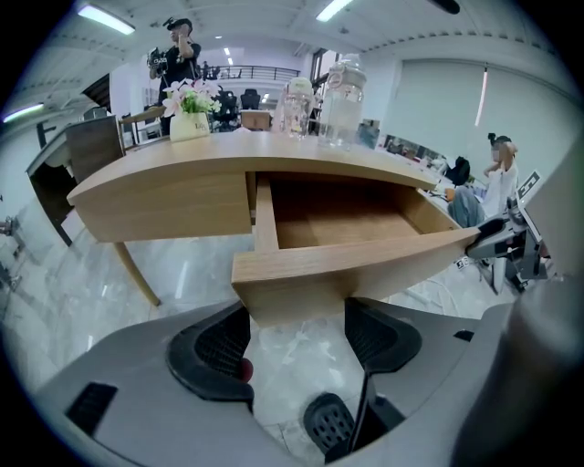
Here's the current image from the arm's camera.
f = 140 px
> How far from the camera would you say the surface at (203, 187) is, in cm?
13.4
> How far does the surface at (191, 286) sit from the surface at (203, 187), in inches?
19.7
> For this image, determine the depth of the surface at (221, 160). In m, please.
0.118
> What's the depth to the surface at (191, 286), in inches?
17.3
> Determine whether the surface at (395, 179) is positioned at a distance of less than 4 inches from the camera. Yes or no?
no
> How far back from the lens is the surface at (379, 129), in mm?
2260
